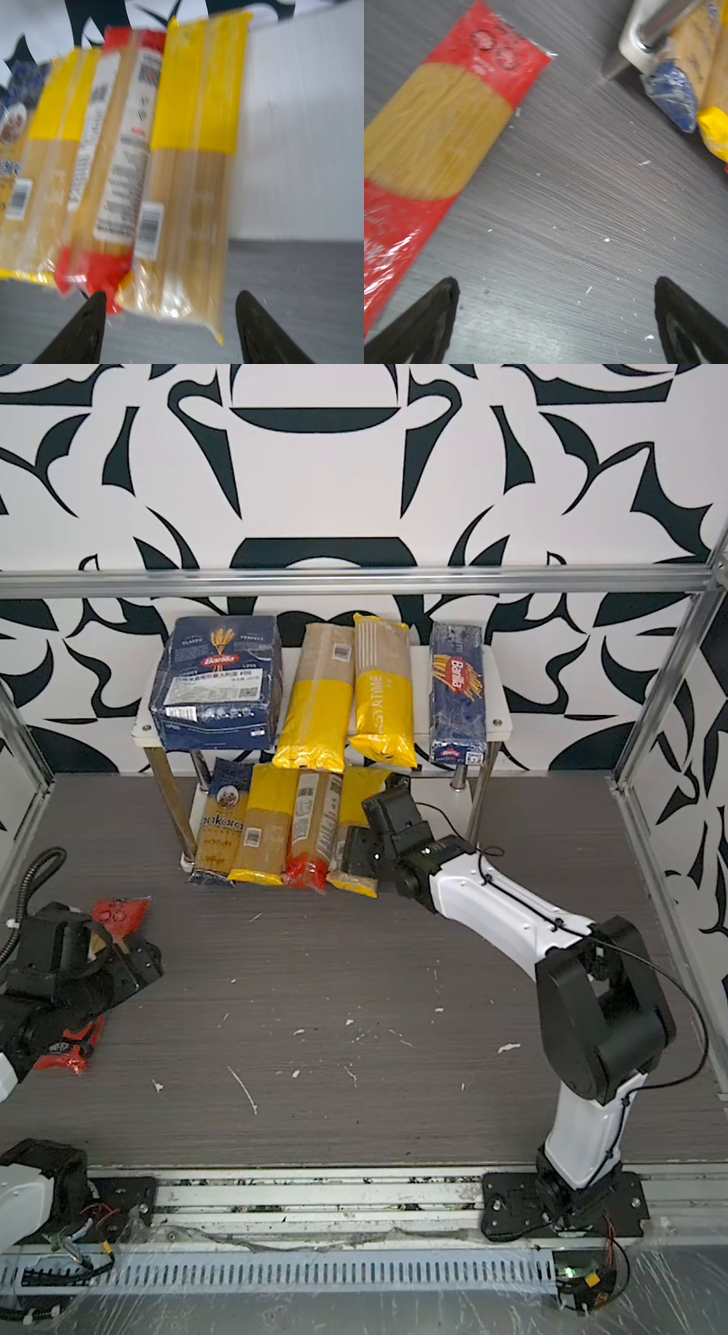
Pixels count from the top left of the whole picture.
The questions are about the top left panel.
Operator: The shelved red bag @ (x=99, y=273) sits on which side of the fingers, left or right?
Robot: left
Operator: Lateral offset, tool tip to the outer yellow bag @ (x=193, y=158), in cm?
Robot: right: 1.8 cm
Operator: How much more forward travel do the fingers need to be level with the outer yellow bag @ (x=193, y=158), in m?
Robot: 0.091 m
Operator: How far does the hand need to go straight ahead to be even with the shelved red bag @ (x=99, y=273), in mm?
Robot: 49 mm
